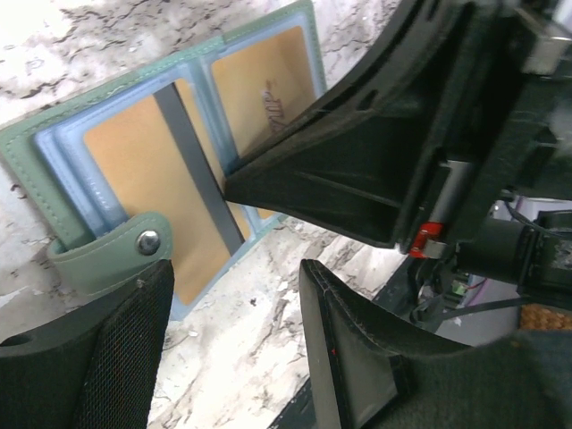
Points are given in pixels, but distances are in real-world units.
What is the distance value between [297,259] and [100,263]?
13.6cm

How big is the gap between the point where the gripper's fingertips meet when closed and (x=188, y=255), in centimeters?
3.5

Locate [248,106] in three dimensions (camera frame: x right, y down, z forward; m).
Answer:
(-0.019, -0.052, 0.185)

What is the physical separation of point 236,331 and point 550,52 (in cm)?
18.3

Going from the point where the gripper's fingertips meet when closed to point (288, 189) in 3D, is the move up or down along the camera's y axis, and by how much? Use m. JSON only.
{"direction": "up", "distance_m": 0.031}

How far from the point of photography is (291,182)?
0.172 metres

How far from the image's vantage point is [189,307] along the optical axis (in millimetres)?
178

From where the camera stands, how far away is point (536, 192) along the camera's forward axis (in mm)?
149

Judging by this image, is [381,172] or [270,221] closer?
[381,172]

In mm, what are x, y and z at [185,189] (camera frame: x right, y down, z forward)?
(-44, -11, 166)

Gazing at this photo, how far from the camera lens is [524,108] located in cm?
11.7

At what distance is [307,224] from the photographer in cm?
24.8

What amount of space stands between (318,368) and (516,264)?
0.330 metres

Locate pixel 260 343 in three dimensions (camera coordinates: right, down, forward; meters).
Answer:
(-0.016, 0.079, 0.235)

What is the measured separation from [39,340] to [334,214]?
131 mm

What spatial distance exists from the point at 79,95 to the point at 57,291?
0.247ft

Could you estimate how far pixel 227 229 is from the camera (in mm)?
189

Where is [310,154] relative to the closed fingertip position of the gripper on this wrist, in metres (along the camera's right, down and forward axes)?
(0.029, -0.045, 0.012)

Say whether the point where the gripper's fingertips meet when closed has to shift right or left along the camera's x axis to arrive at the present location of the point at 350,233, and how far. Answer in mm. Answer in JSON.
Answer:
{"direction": "right", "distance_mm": 48}

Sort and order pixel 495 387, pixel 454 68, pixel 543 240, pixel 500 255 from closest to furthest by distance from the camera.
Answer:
pixel 495 387 < pixel 454 68 < pixel 543 240 < pixel 500 255

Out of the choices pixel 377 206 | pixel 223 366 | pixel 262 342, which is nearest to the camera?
pixel 377 206

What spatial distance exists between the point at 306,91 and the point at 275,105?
0.026 meters

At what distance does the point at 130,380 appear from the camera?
0.093m

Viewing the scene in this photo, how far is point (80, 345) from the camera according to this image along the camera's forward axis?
0.221 feet

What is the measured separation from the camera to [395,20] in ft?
0.494

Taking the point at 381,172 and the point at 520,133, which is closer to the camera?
the point at 520,133

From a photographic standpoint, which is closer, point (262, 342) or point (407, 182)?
point (407, 182)
